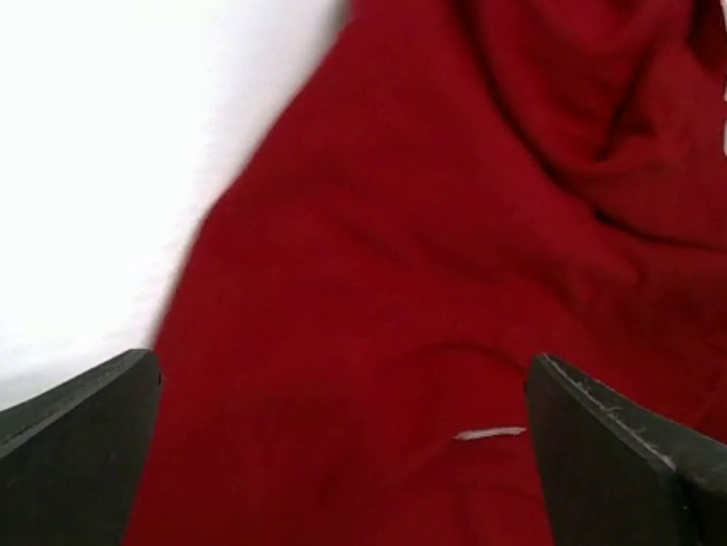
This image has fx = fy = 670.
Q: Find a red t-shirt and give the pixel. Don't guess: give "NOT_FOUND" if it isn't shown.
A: (514,269)
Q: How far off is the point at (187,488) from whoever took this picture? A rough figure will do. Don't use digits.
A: twenty-two centimetres
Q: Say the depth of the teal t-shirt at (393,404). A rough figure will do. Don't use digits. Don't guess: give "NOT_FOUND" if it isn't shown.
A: NOT_FOUND
